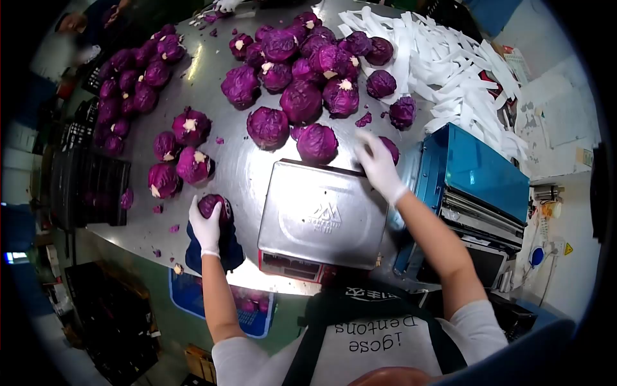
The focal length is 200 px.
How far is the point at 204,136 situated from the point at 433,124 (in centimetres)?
76.9

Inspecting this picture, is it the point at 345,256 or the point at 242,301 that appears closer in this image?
the point at 345,256

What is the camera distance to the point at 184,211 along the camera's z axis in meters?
0.58

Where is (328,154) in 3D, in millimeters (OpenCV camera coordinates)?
(60, -101, 510)

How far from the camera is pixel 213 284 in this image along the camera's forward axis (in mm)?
382

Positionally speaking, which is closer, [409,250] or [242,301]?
[409,250]

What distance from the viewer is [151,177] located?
479mm

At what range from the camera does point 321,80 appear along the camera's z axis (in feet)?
1.69

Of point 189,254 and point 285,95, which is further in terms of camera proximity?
point 189,254

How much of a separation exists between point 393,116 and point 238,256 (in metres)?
0.65

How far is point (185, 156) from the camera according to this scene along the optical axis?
0.49 m

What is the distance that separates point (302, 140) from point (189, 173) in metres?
0.33

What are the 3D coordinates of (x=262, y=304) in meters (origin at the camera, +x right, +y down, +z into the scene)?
(-0.235, 0.611, 0.944)

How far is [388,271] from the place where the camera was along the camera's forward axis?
0.54 m

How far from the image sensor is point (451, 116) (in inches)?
20.82

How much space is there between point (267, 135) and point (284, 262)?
33.8 cm

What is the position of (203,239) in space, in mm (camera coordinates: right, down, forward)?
(-258, 117, 442)

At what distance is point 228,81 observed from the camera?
501 mm

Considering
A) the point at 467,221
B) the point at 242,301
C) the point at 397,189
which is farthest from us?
the point at 242,301

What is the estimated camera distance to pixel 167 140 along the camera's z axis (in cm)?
50.7

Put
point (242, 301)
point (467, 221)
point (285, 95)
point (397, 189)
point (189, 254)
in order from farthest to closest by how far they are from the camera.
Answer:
1. point (242, 301)
2. point (189, 254)
3. point (285, 95)
4. point (467, 221)
5. point (397, 189)

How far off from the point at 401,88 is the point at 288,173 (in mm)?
474

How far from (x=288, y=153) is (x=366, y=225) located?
0.31 m
